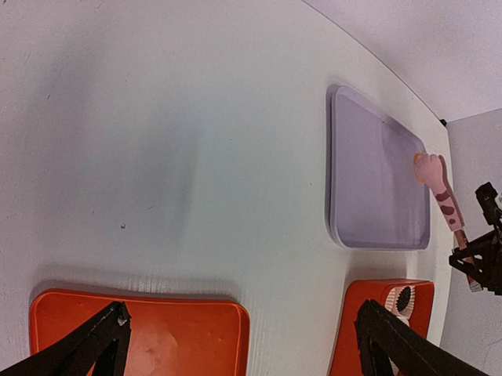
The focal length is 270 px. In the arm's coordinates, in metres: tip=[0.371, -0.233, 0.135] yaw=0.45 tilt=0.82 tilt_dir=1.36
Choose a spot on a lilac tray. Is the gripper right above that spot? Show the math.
Lilac tray: pixel (379, 209)
Where the gripper would land: (156, 272)
Gap right in the image: about 0.308 m
Gap up in the image: about 0.060 m
Image right, in the arm's axes = (cos(yaw), sin(yaw)) = (cos(0.45), sin(0.45)) = (0.900, 0.435)
Image up, in the arm's axes = (-sin(yaw), cos(yaw)) = (-0.435, 0.900)
Move = gap right * image right + gap up * image up = 0.308 * (0.900, 0.435) + 0.060 * (-0.435, 0.900) = (0.251, 0.188) m
New position = tip + move = (0.371, -0.233) + (0.251, 0.188) = (0.622, -0.045) m
Distance to move = sqrt(0.251^2 + 0.188^2) = 0.314 m
Lined up (within 0.02 m)? 0.314 >= 0.02, so no
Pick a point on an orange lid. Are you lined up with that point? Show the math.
Orange lid: pixel (180, 337)
Where the gripper would land: (156, 272)
Gap right in the image: about 0.019 m
Gap up in the image: about -0.059 m
Image right, in the arm's axes = (cos(yaw), sin(yaw)) = (cos(0.45), sin(0.45)) = (0.900, 0.435)
Image up, in the arm's axes = (-sin(yaw), cos(yaw)) = (-0.435, 0.900)
Move = gap right * image right + gap up * image up = 0.019 * (0.900, 0.435) + (-0.059) * (-0.435, 0.900) = (0.043, -0.045) m
New position = tip + move = (0.371, -0.233) + (0.043, -0.045) = (0.414, -0.278) m
Distance to move = sqrt(0.043^2 + (-0.045)^2) = 0.062 m
Lined up (within 0.02 m)? 0.062 >= 0.02, so no
